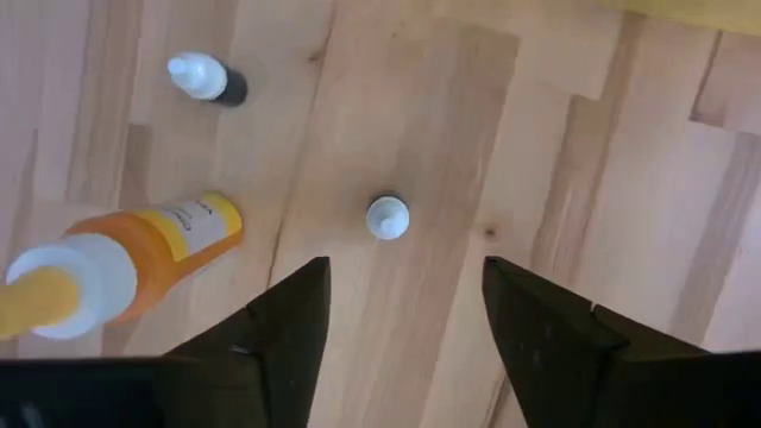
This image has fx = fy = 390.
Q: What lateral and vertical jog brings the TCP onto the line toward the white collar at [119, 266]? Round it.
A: 3 inches to the left, 0 inches up
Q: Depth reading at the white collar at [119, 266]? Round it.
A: ~4 inches
